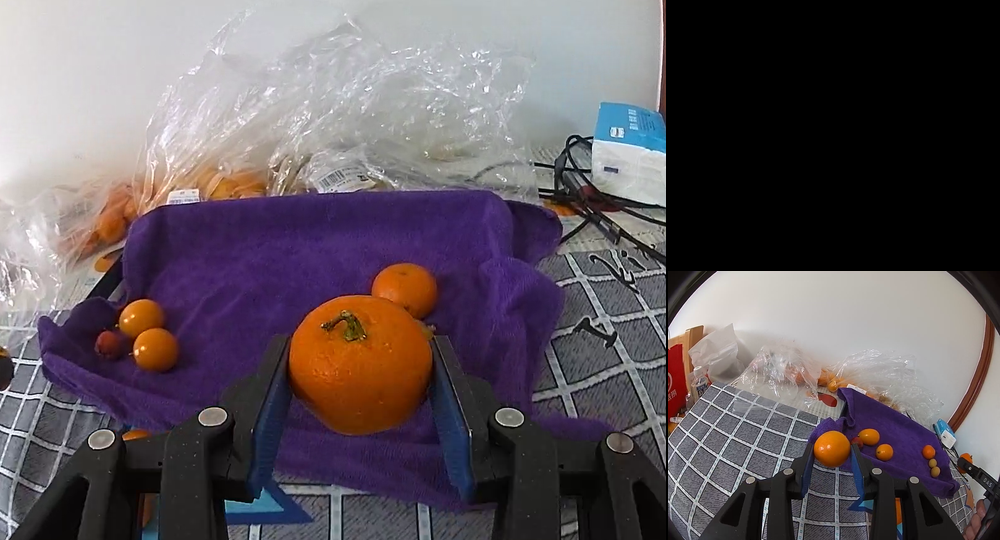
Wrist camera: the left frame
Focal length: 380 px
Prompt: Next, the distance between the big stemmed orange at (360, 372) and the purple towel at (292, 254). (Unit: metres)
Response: 0.232

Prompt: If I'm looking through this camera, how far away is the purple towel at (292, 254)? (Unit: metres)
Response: 0.317

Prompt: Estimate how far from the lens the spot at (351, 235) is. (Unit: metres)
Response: 0.314

